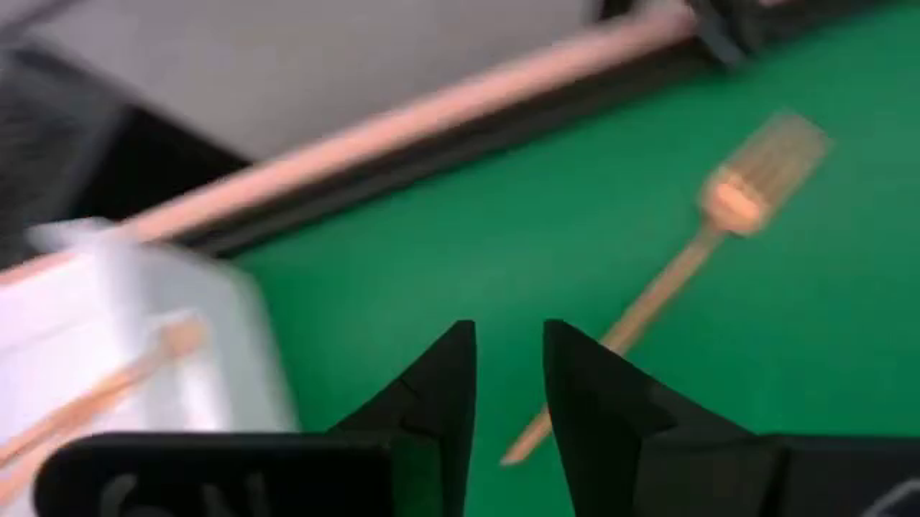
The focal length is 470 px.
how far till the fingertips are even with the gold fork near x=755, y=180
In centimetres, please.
10.6 cm from the fingertips.
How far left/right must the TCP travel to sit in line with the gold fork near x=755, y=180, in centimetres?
Approximately 11.5 cm to the right.
